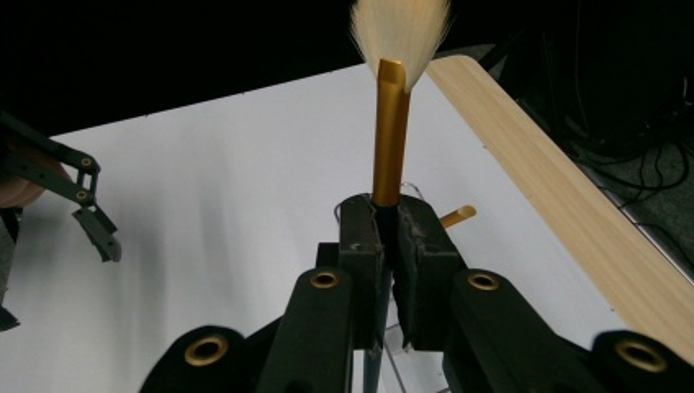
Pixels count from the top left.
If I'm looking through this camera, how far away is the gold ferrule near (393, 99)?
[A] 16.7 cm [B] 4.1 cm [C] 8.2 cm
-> C
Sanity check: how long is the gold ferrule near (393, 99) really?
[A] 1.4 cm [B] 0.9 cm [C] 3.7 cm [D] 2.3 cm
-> C
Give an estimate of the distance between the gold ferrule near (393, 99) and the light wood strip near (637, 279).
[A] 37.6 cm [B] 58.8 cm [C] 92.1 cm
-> A
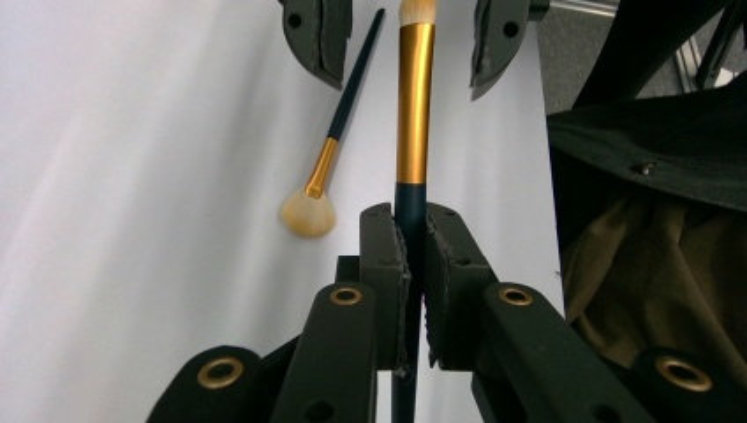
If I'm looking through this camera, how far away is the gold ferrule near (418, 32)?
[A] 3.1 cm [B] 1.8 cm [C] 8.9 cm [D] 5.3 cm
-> C
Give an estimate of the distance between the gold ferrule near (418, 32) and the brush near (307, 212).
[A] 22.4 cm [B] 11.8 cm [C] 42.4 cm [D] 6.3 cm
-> B
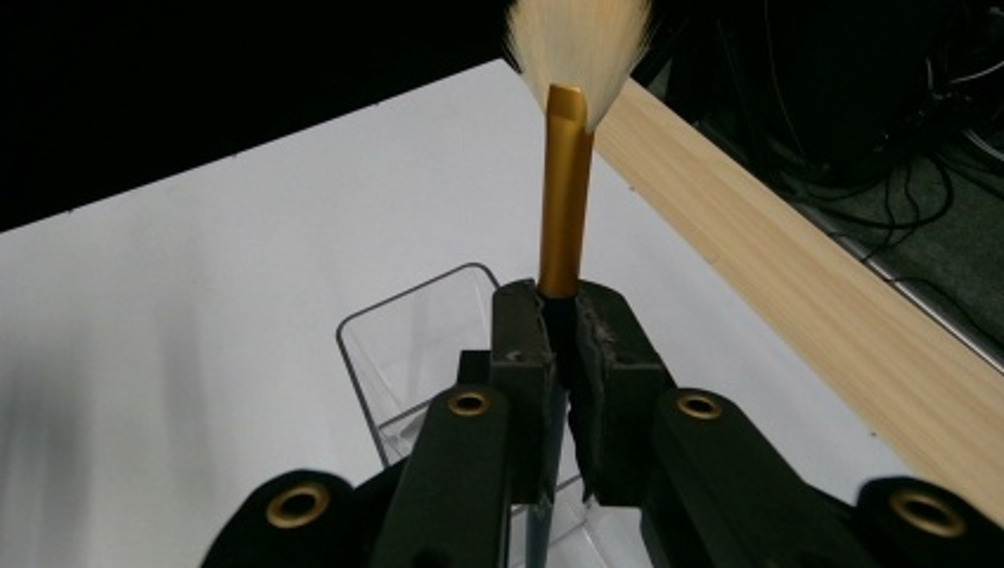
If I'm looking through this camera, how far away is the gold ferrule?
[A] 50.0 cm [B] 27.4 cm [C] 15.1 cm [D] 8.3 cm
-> D
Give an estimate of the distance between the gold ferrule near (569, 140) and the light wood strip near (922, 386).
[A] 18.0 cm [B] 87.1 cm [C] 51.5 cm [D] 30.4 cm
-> D
